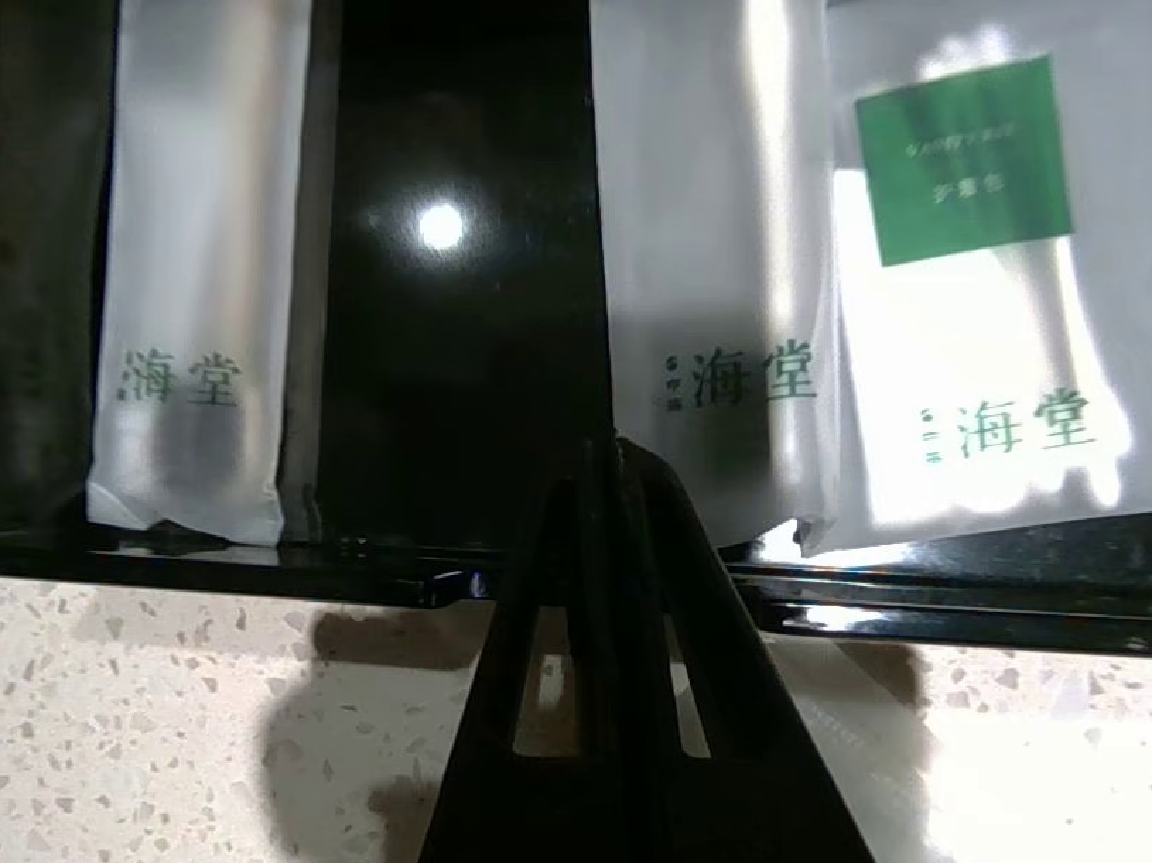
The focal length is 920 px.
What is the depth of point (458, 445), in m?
0.175
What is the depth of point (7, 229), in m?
0.152
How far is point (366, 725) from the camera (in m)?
0.183
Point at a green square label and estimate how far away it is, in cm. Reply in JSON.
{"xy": [956, 132], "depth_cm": 14.5}
